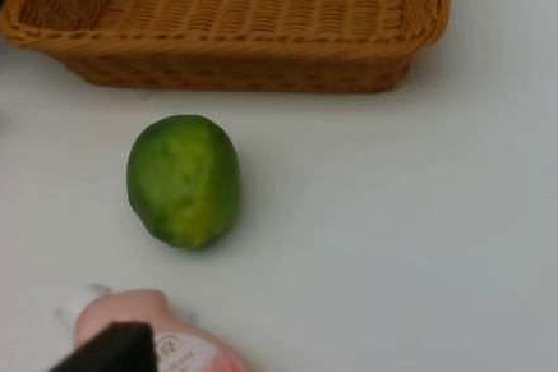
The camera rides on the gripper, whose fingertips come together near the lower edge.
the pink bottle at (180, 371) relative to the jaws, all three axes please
Left 3.9 inches, down 5.7 inches and forward 7.2 inches.
